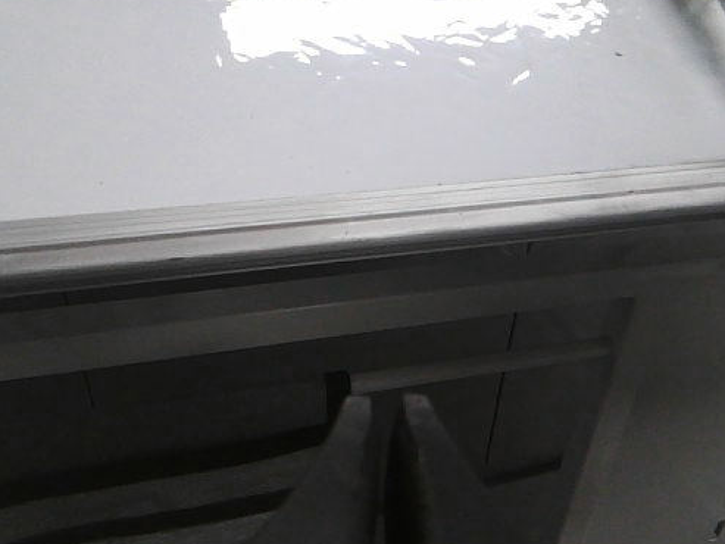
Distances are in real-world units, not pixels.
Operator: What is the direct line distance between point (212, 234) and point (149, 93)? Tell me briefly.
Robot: They're about 0.05m apart.
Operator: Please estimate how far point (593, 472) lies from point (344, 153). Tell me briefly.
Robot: Somewhere around 0.30m.
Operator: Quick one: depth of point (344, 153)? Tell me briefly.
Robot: 0.25m or so.
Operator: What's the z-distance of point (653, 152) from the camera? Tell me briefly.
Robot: The depth is 0.27m.
